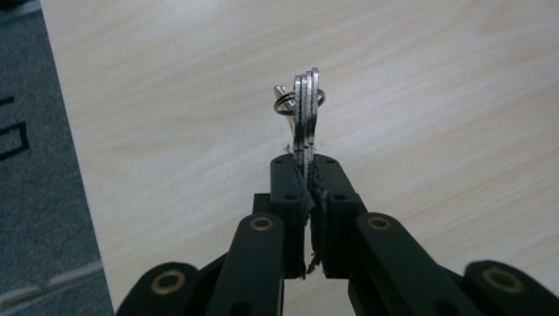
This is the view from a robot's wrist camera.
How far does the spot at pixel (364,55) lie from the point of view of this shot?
189 mm
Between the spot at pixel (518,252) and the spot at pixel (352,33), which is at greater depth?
the spot at pixel (352,33)
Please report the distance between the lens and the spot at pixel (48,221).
818 mm
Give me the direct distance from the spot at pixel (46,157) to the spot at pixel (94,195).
909 mm
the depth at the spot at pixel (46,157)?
858 mm
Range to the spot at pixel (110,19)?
200 mm
